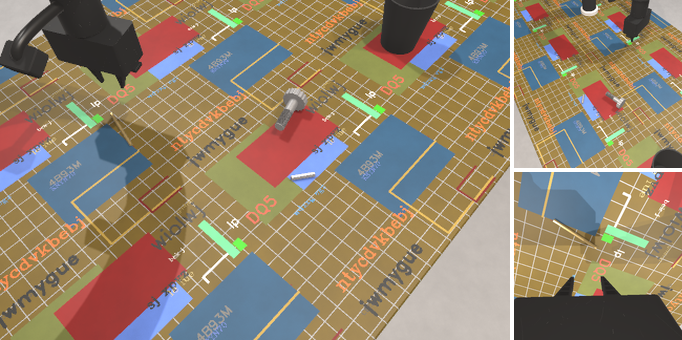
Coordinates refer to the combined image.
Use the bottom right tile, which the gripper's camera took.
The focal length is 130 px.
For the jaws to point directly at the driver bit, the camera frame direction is up.
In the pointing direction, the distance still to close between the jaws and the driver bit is 5.7 cm.
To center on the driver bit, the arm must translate left.
